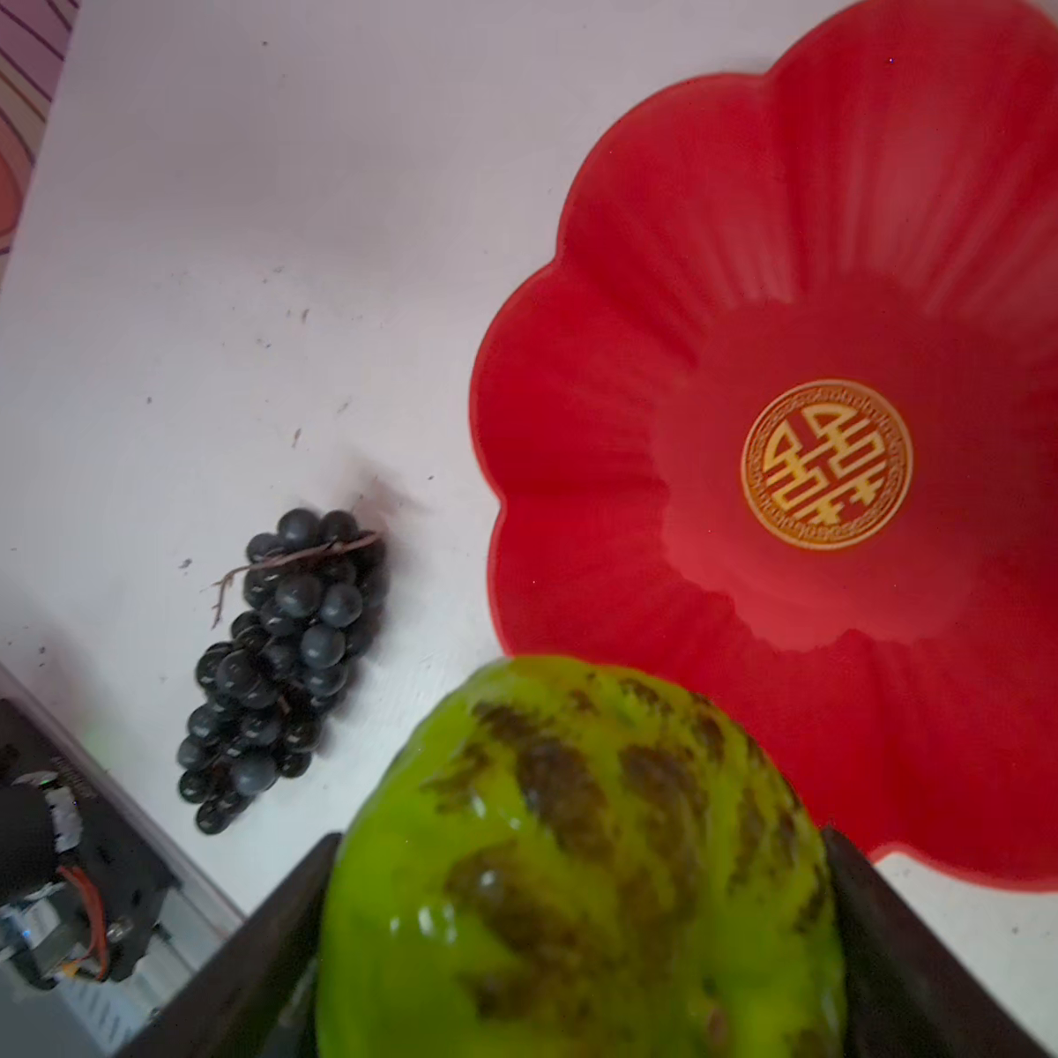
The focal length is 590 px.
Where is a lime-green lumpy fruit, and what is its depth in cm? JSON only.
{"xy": [584, 894], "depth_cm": 6.1}
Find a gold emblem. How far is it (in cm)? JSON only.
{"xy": [824, 468], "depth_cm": 22.6}
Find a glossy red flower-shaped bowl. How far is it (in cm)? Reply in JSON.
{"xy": [942, 443], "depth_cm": 21.2}
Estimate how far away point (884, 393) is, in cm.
22.0
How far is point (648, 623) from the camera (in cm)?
23.3
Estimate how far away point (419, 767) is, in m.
0.071
